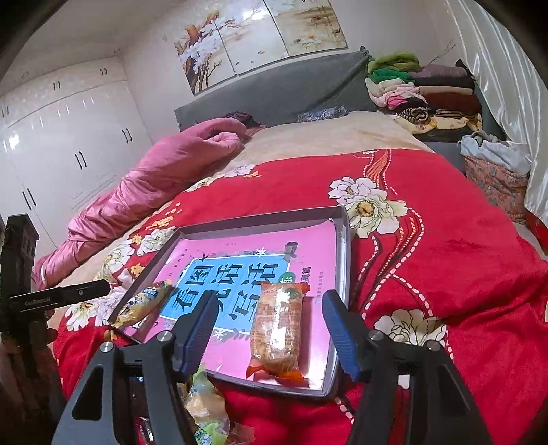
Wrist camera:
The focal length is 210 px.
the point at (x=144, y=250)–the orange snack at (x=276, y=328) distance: 34 cm
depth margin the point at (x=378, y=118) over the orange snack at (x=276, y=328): 81 cm
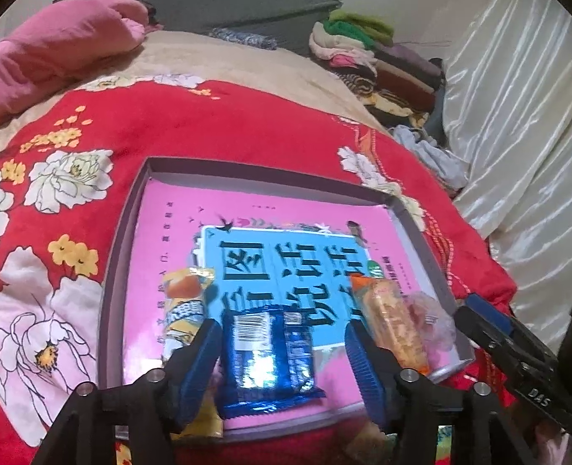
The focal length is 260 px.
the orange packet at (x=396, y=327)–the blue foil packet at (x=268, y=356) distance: 11 cm
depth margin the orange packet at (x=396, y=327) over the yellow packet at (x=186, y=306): 4 cm
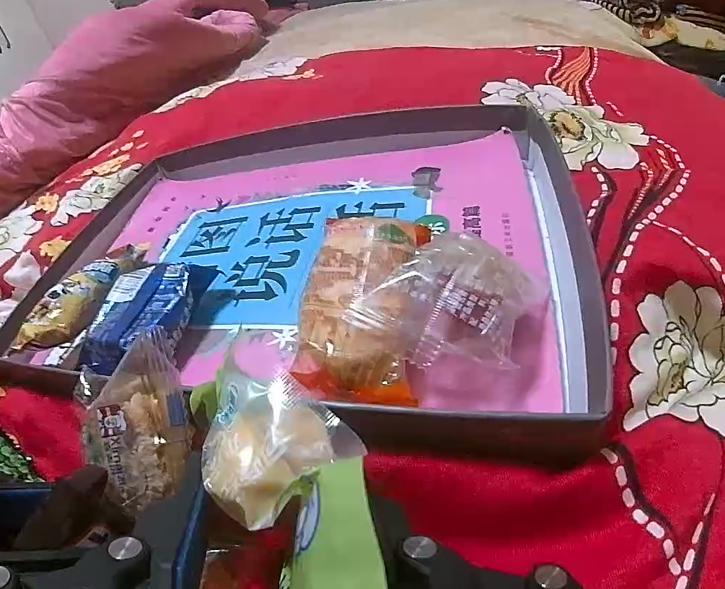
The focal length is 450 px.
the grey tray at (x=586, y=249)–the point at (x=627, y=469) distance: 8 cm
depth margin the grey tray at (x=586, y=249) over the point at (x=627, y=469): 5 cm
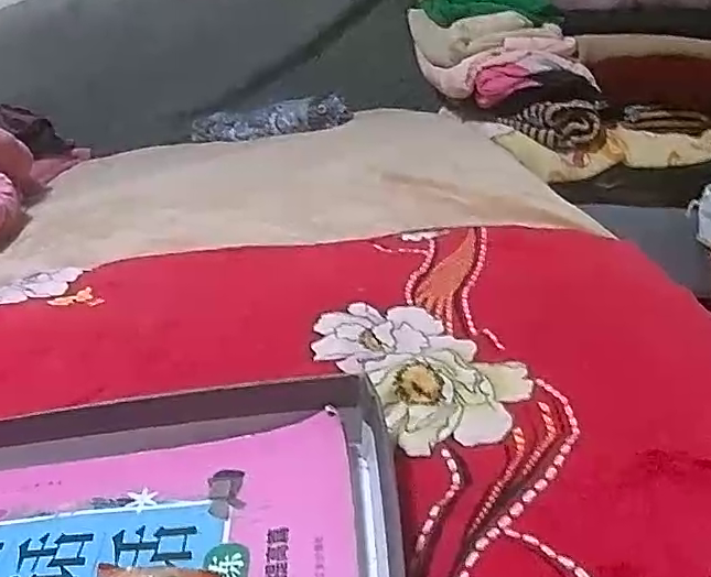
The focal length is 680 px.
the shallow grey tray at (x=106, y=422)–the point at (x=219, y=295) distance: 23 cm
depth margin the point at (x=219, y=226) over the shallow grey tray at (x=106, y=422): 50 cm
